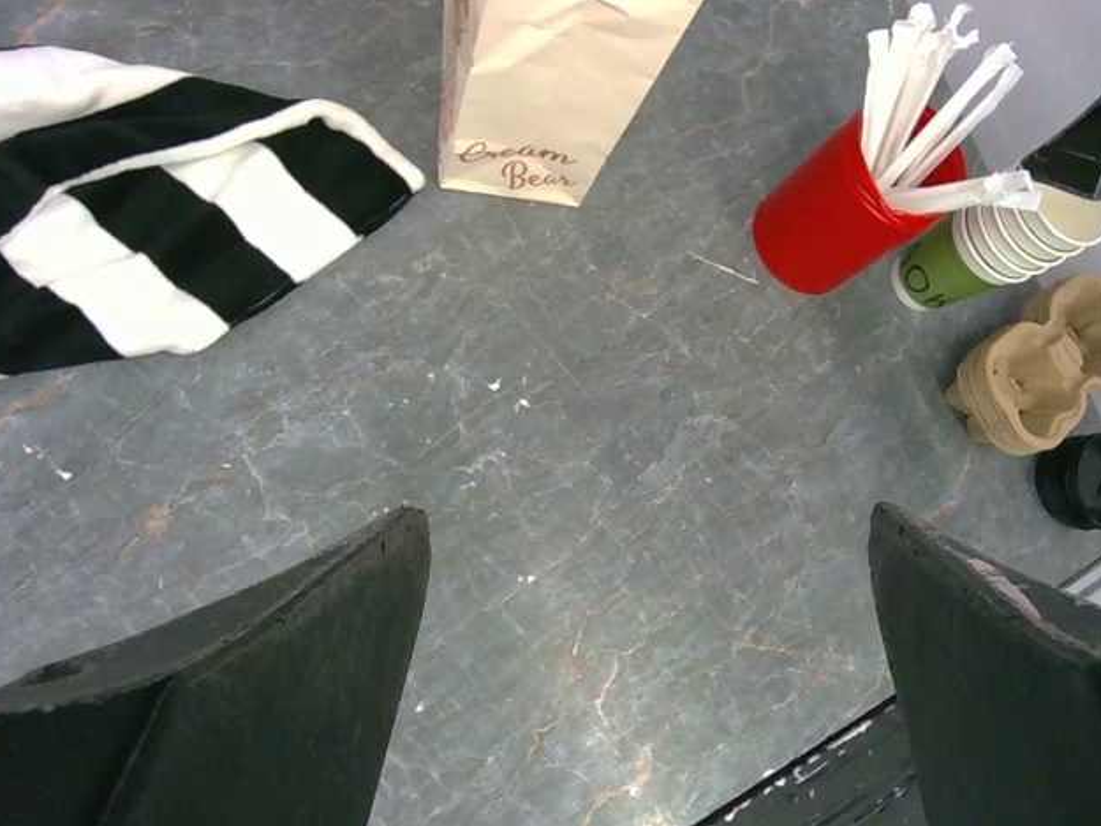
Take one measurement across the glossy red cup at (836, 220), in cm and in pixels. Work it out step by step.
Physical span ≈ 9.6 cm
Edges: (797, 171), (871, 263)
Span in the image = √((871 - 797)² + (263 - 171)²) = 118 px
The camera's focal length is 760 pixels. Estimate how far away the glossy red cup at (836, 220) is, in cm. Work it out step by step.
Depth = focal length × physical span / span in the image = 760 × 9.6 / 118 = 61.8 cm
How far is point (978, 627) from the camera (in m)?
0.097
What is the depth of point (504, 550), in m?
0.541
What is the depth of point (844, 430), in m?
0.677
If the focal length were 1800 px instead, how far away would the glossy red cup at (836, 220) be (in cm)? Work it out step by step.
Depth = focal length × physical span / span in the image = 1800 × 9.6 / 118 = 146.4 cm
